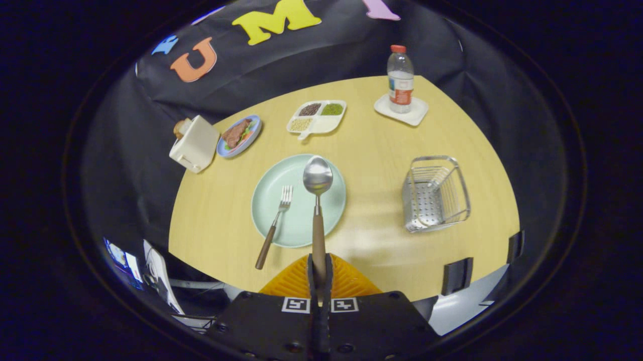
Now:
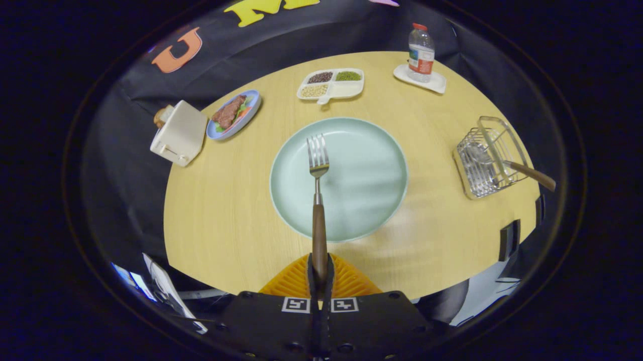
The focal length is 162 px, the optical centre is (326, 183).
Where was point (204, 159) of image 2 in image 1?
[213, 171]
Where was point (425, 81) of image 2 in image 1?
[405, 112]
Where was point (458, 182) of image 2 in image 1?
[400, 217]
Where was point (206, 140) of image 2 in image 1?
[216, 155]
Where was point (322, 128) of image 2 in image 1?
[295, 162]
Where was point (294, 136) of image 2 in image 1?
[274, 167]
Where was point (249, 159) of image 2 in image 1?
[245, 179]
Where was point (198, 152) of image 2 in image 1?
[208, 164]
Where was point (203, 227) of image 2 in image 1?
[205, 225]
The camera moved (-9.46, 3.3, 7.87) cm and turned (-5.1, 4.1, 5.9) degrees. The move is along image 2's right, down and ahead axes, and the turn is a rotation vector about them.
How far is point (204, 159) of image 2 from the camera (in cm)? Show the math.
In image 1: (213, 171)
Lens distortion: too large to triangulate
Depth by eye ≈ 36.5 cm
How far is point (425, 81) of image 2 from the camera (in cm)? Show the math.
In image 1: (405, 112)
Lens distortion: too large to triangulate
Depth by eye ≈ 26.8 cm
